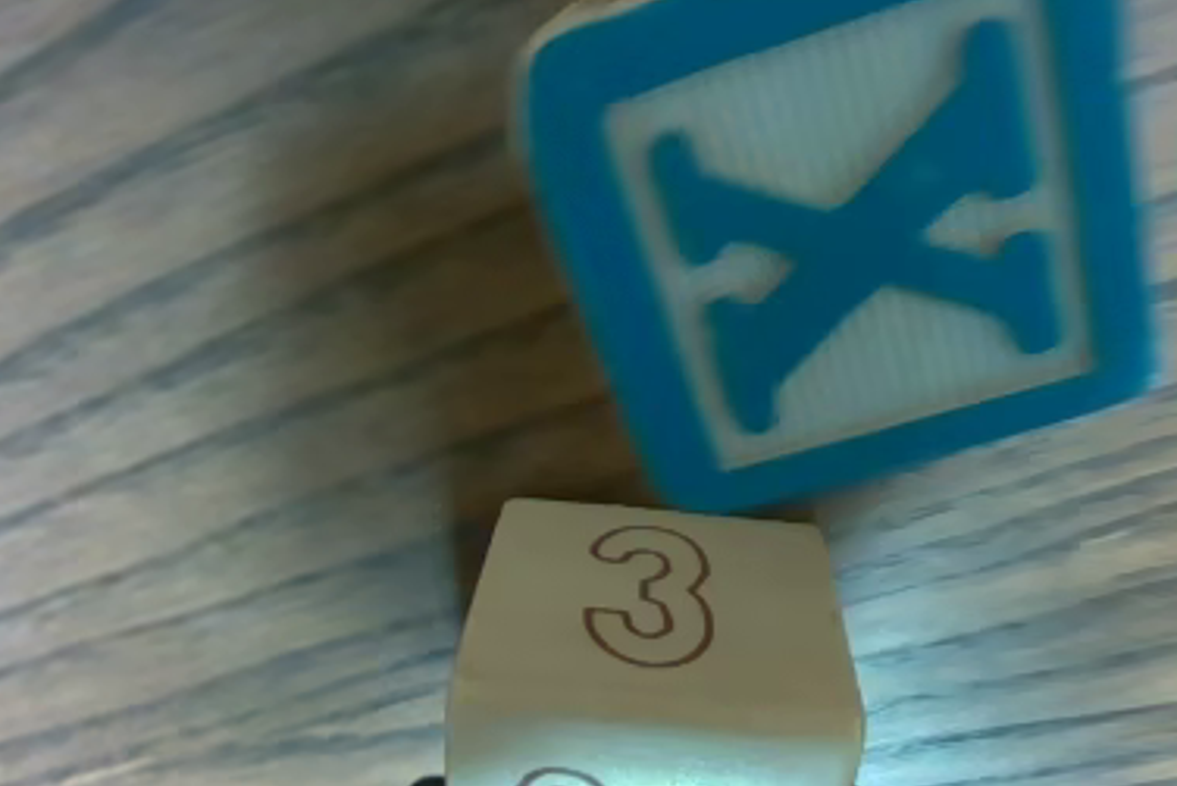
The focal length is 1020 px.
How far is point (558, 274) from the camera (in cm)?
8.8
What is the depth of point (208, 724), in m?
0.114
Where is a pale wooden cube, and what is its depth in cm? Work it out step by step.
Location: (655, 690)
Edge pixels: (447, 722), (859, 757)
Size in the image = √((859 − 447)² + (757 − 722)²) = 413 px
Physical size ≈ 3.0 cm
Distance = focal length × physical size / size in the image = 1020 × 3.0 / 413 = 7.4 cm
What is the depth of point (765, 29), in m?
0.050
